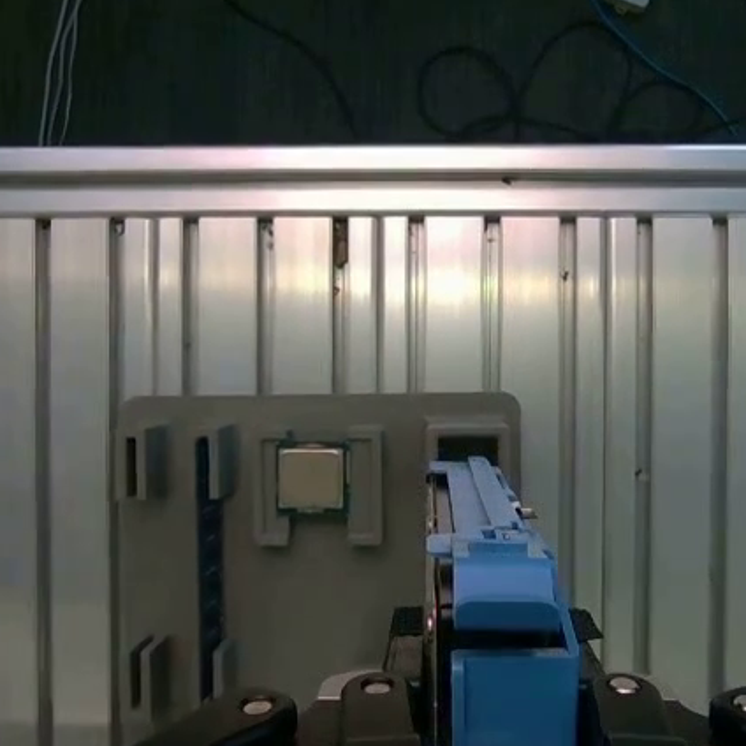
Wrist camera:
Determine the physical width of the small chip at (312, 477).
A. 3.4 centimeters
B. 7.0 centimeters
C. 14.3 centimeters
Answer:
A
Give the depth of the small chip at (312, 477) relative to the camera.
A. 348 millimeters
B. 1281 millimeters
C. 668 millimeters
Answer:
A
